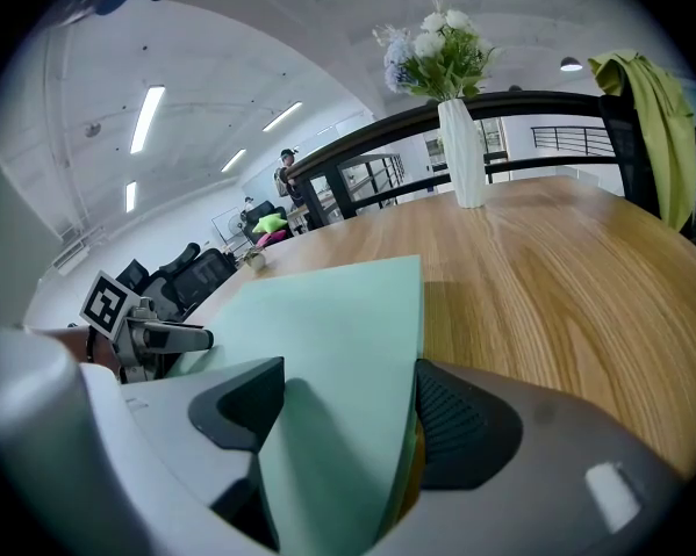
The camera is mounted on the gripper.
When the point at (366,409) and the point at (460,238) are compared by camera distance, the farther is the point at (460,238).
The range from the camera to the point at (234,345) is 5.1 in.
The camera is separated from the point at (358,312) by 4.6 in.
